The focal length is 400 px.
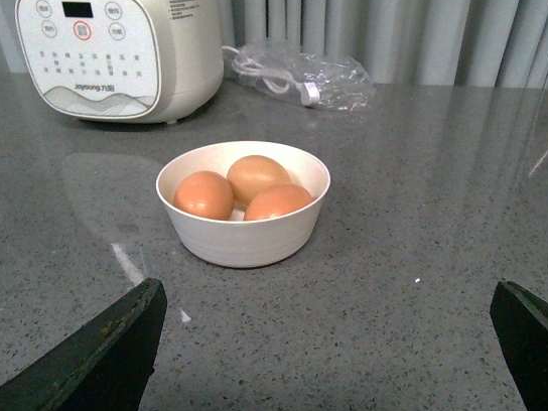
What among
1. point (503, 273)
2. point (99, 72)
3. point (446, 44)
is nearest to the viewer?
point (503, 273)

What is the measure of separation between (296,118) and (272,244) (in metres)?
0.311

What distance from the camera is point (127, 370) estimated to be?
84 mm

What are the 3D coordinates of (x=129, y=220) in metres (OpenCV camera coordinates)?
(-0.114, 0.011, 0.320)

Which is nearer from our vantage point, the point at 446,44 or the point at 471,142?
the point at 471,142

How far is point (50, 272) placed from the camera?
0.268 metres

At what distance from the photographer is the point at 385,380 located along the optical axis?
195 mm

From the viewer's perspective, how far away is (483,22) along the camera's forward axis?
635 millimetres

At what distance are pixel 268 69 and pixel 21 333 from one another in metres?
0.523

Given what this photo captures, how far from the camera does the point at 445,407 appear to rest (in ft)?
0.599

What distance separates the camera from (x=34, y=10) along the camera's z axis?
1.331ft

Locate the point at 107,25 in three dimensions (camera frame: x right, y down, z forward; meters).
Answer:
(-0.166, -0.180, 0.402)

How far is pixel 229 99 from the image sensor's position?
0.593 m

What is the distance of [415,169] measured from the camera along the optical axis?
39.7 cm

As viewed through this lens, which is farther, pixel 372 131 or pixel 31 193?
pixel 372 131

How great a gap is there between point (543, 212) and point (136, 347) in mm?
352

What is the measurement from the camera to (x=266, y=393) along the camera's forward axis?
0.191 m

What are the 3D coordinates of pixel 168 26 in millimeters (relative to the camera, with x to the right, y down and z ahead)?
(-109, -186, 417)

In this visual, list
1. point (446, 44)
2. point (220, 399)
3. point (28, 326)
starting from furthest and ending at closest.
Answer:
point (446, 44) > point (28, 326) > point (220, 399)

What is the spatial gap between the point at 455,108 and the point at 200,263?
467 millimetres

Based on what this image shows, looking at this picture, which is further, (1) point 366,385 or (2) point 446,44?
(2) point 446,44

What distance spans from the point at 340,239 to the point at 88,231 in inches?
7.51

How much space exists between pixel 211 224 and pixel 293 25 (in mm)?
518
